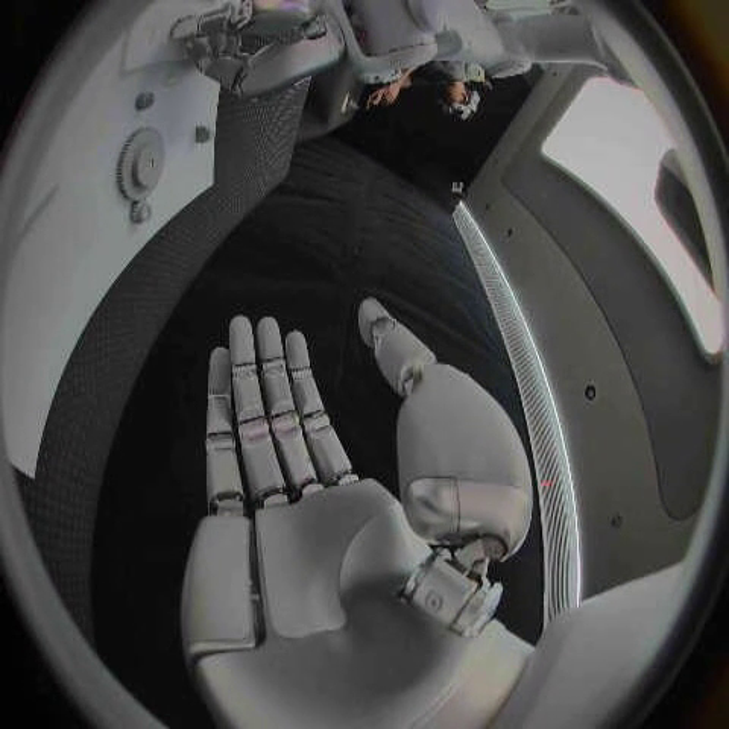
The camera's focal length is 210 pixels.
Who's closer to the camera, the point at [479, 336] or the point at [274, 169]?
the point at [274, 169]
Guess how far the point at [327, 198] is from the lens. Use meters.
1.25 m
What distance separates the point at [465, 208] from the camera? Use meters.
2.03 m
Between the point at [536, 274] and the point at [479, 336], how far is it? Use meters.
0.67 m
